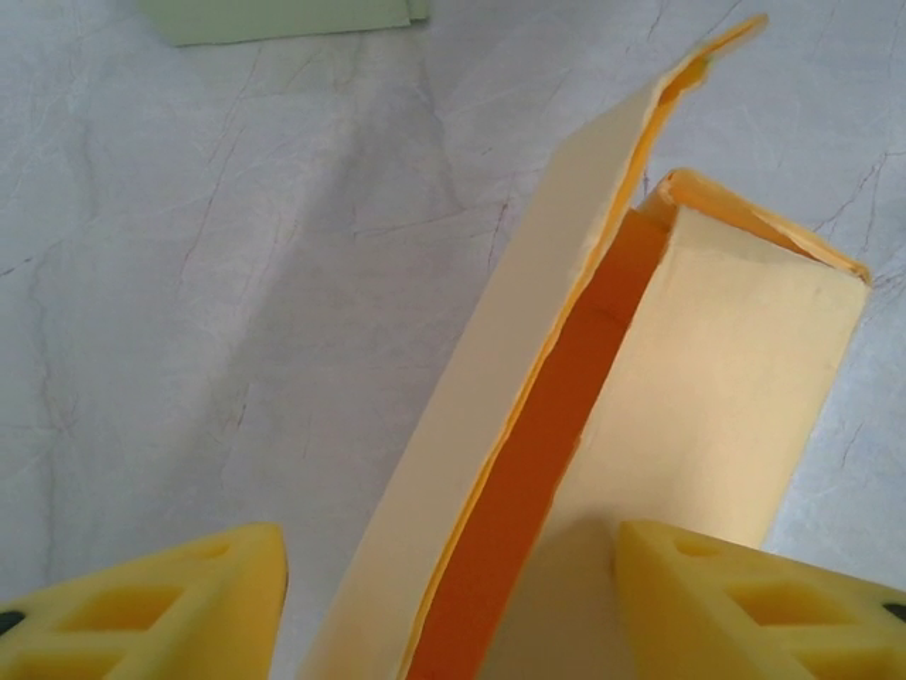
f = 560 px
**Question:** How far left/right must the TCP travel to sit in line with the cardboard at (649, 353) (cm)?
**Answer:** About 3.5 centimeters right.

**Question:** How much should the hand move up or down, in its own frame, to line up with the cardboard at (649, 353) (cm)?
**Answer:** Roughly 2.8 centimeters up.

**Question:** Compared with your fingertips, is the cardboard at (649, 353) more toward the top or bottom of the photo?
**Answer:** The cardboard at (649, 353) is closer to the top edge than the fingertips.

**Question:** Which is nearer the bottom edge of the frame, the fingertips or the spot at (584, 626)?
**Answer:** The spot at (584, 626) is nearer the bottom of the frame than the fingertips.

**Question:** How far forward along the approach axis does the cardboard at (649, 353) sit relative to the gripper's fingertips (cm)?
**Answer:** I'd say 1.9 centimeters.

